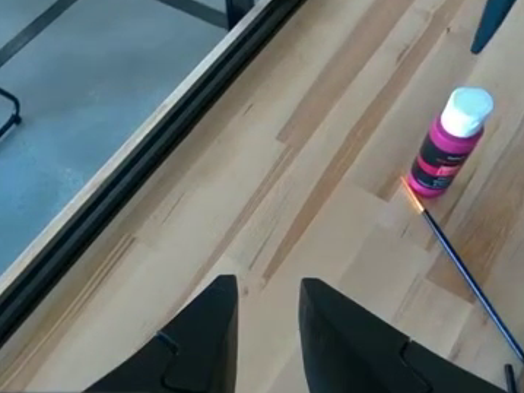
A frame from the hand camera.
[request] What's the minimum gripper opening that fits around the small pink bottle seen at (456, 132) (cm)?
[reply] 3.1 centimetres.
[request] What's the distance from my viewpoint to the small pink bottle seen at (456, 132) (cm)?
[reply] 31.5 centimetres.
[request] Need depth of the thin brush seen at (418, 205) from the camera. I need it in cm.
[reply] 38.0 centimetres.
